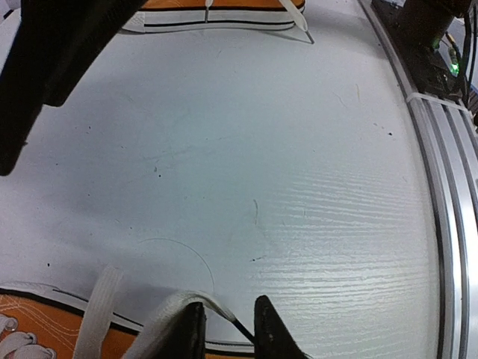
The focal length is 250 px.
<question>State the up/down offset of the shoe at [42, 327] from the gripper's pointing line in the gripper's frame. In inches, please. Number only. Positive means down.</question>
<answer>1.0</answer>
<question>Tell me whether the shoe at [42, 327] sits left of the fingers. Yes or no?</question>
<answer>Yes</answer>
